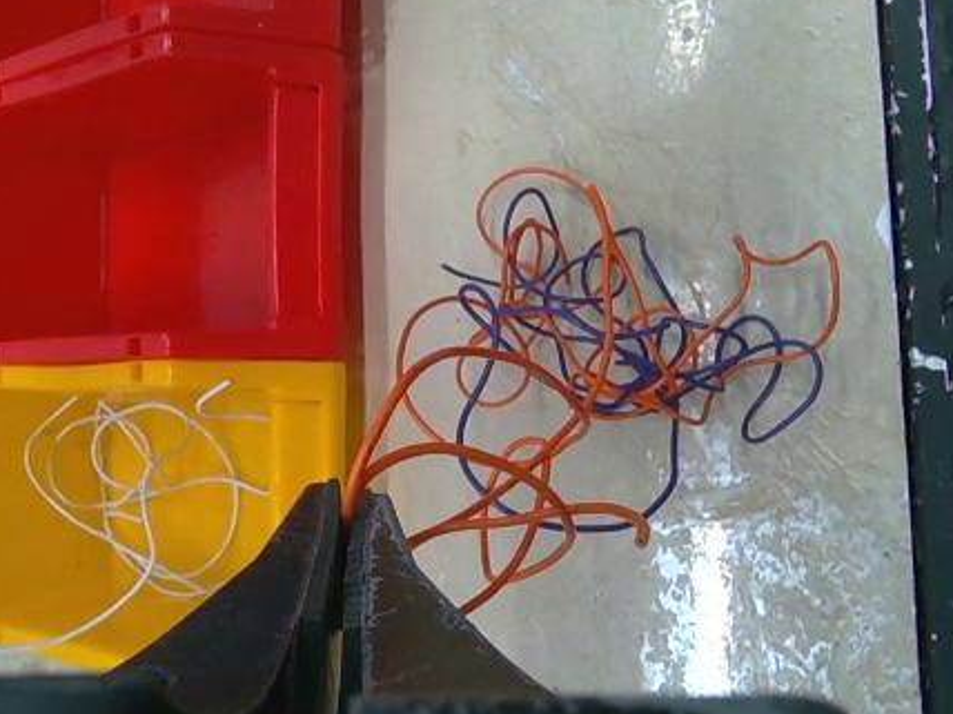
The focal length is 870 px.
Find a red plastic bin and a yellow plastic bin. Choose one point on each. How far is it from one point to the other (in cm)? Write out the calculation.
Red plastic bin: pixel (152, 207), depth ≈ 42.8 cm
Yellow plastic bin: pixel (34, 577), depth ≈ 39.6 cm
Gap across the image ≈ 18.1 cm
Depth gap = 42.8 - 39.6 = 3.2 cm
Straight-line distance = √(gap across the image² + depth gap²) = √(18.1² + 3.2²) = 18.4 cm
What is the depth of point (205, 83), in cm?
34.4
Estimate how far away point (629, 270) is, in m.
0.30
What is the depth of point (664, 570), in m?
0.29
